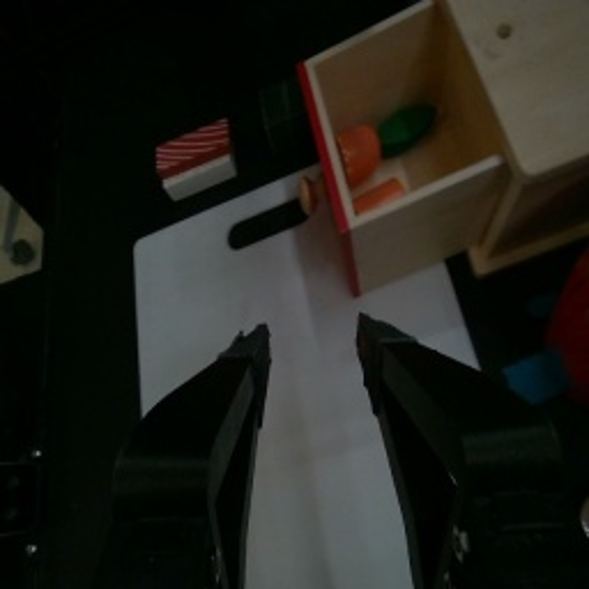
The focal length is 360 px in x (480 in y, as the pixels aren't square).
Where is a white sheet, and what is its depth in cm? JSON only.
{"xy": [277, 438], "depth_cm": 28.8}
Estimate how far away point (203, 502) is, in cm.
7.1
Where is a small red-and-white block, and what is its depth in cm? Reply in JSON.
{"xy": [196, 155], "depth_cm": 34.9}
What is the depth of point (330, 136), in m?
0.24
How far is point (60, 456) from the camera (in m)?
0.32
